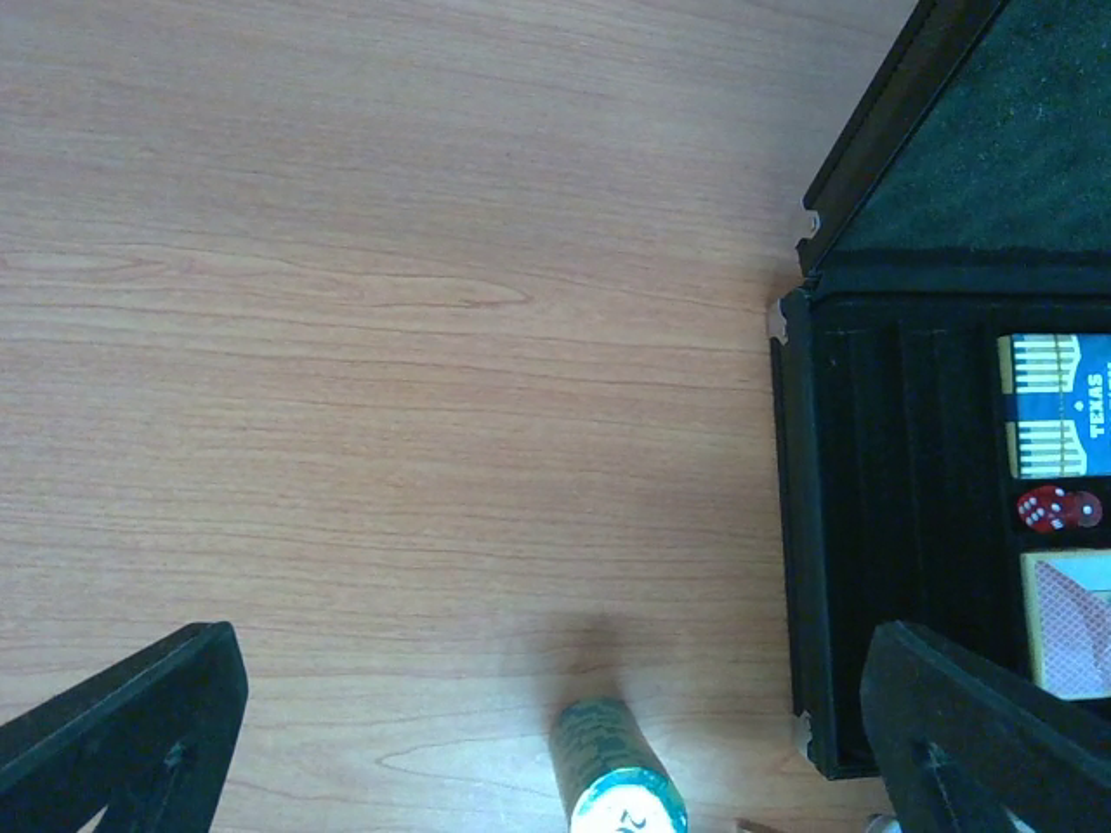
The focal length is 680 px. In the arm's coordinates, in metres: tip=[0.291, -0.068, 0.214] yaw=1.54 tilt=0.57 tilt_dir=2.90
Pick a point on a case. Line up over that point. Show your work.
Case: at (959, 198)
Spot straight below the gripper: (492, 557)
Offset right in the picture: about 0.176 m
Offset up in the picture: about 0.139 m
Picture right, in the arm's axes = (cos(yaw), sin(yaw)) = (cos(1.54), sin(1.54)) = (0.031, 1.000)
Picture up, in the arm's axes = (-sin(yaw), cos(yaw)) = (-1.000, 0.031)
Move = offset right * picture right + offset up * picture up = 0.176 * (0.031, 1.000) + 0.139 * (-1.000, 0.031) = (-0.134, 0.180) m
Goal = tip + move = (0.291, -0.068) + (-0.134, 0.180) = (0.157, 0.112) m
Length of the move = sqrt((-0.134)^2 + 0.180^2) = 0.224 m
Already lined up (within 0.02 m)? 0.224 >= 0.02, so no
